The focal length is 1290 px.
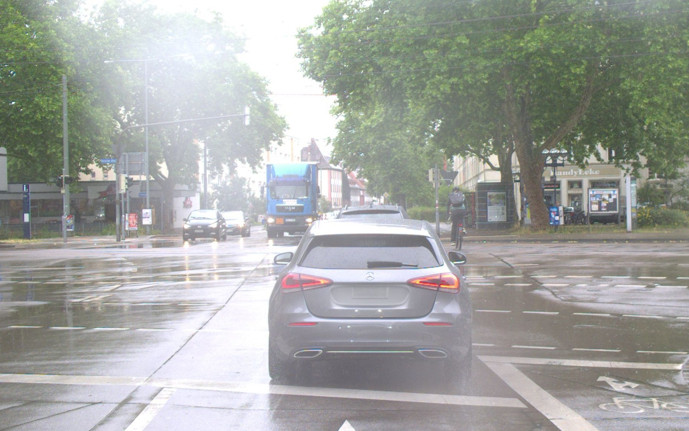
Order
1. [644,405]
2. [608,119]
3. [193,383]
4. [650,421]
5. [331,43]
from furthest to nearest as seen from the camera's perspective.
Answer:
[608,119], [331,43], [193,383], [644,405], [650,421]

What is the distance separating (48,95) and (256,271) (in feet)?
220

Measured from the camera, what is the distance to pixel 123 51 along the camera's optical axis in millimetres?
79280

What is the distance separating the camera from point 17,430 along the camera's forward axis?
29.9 feet

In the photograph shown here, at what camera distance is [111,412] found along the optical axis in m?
9.81

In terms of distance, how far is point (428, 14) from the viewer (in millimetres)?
59058

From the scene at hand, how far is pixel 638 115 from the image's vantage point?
65906 millimetres

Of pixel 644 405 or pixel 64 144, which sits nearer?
pixel 644 405

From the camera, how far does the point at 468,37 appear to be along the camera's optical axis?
54.8 meters

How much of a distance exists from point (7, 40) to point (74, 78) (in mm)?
4300

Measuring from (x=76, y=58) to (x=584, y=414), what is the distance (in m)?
66.8

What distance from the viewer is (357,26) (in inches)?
2382

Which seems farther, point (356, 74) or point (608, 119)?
point (608, 119)

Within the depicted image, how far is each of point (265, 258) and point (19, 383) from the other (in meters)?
2.96

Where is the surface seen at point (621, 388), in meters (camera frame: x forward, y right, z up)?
(11.10, 2.38, -1.47)

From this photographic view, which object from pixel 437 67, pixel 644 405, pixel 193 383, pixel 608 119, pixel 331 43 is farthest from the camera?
pixel 608 119

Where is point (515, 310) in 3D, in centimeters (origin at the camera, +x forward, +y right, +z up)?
(1044, 139, -76)

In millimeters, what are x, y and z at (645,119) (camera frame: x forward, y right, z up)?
(65858, 15317, 4849)

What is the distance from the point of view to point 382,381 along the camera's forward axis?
34.0ft

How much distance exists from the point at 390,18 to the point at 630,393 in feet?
169

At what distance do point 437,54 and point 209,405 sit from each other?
45.3 m

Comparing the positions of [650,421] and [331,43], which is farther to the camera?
[331,43]

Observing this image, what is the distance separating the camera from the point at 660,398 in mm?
10538
